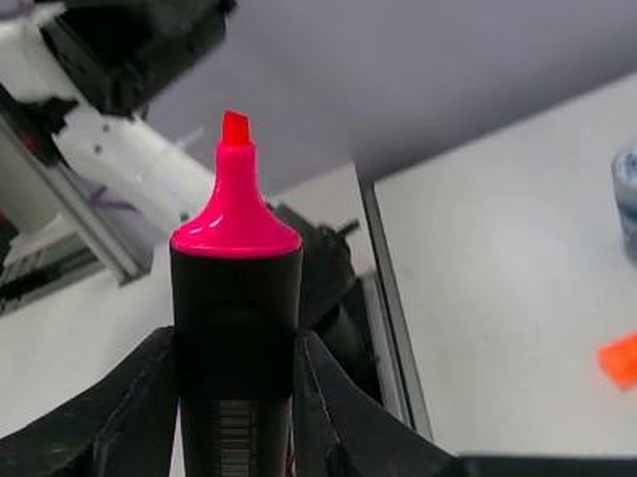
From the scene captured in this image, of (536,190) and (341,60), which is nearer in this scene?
(536,190)

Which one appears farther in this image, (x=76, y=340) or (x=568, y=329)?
(x=76, y=340)

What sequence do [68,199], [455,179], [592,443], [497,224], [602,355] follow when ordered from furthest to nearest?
[68,199] > [455,179] > [497,224] > [602,355] > [592,443]

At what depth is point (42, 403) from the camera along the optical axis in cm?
65.5

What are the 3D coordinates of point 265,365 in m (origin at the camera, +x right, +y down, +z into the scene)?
(-0.012, 0.028, 0.138)

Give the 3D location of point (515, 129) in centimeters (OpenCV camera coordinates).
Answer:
(19.7, -11.0, 66.5)

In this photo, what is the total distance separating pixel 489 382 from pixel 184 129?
16.98 inches

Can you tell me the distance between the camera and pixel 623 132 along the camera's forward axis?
1.928 ft

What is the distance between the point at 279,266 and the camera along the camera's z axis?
0.130 meters

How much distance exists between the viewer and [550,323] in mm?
466

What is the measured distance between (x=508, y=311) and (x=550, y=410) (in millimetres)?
94

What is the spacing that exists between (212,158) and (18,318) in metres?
0.363

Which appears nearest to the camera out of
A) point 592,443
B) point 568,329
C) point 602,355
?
point 592,443

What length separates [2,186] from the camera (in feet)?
3.235

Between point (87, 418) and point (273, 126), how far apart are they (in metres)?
0.636

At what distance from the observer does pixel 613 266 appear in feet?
1.575

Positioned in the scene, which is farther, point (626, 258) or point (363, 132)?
point (363, 132)

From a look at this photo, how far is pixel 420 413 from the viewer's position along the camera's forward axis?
0.454 m

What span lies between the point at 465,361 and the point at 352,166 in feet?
1.054

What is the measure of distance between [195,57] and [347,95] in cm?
39.1

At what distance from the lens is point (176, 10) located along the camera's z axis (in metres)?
0.255

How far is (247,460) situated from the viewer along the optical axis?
0.485 feet

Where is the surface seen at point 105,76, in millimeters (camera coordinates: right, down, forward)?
(-97, -73, 281)
